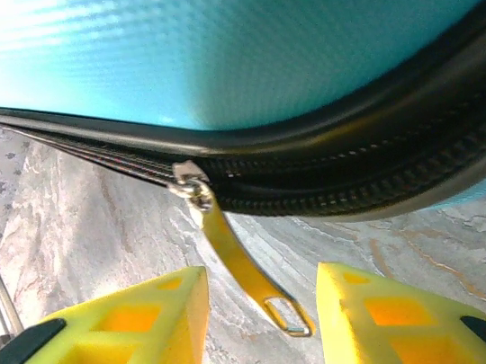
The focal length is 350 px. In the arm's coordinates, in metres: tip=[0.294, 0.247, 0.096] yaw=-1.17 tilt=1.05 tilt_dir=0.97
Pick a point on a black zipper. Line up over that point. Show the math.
Black zipper: pixel (375, 167)
Spot straight below the gripper: (390, 282)
Error right in the image ~ 0.043 m, ignoring height (the point only appears left of the landing spot because of the viewpoint)
Error up in the image ~ 0.018 m
Image right, in the arm's axes = (cos(yaw), sin(yaw)) = (cos(-1.17), sin(-1.17)) = (0.390, -0.921)
Image up, in the arm's axes = (-sin(yaw), cos(yaw)) = (0.921, 0.390)
Move = error right * image right + error up * image up = 0.043 * (0.390, -0.921) + 0.018 * (0.921, 0.390) = (0.033, -0.033) m
Target = tip + move = (0.294, 0.247) + (0.033, -0.033) = (0.327, 0.214) m
Length of the move = sqrt(0.033**2 + (-0.033)**2) = 0.047 m
Already lined up (within 0.02 m)? 0.047 >= 0.02, so no
